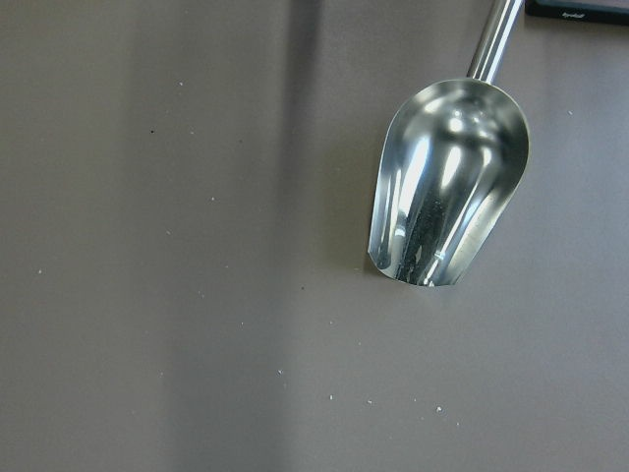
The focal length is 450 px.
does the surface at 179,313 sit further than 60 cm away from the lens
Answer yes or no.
No.
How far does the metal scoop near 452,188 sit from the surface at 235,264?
About 16.9 cm.
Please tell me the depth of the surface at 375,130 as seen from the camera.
About 35.0 cm.
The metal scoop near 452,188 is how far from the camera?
About 32.1 cm.
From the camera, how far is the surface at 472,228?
About 31.8 cm.
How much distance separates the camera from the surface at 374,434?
About 33.9 cm.
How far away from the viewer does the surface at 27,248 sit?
About 34.8 cm.
